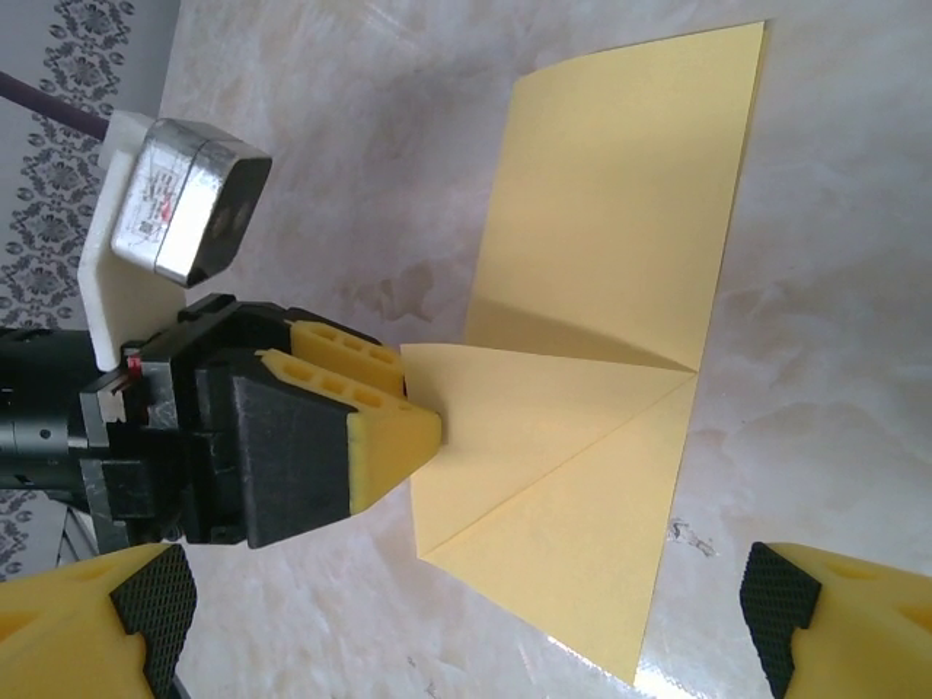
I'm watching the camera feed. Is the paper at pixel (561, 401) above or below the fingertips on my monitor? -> Above
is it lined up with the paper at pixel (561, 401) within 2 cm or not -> No
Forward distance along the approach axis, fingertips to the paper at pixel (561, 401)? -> 101 mm
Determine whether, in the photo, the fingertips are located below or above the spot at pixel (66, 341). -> Below
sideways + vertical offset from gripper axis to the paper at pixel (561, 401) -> Right 32 mm, down 27 mm
